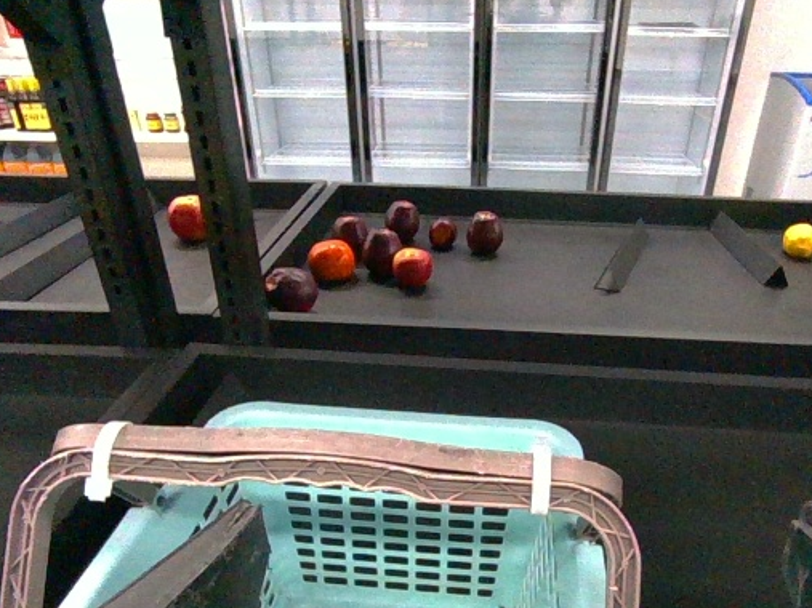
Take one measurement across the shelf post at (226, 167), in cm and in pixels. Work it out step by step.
Real size ≈ 5.7 cm
Edge pixels: (196, 172), (245, 164)
Size in the image = √((245 - 196)² + (172 - 164)²) = 50 px
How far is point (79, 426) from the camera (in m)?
0.304
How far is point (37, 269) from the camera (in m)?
1.238
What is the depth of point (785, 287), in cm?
122.8
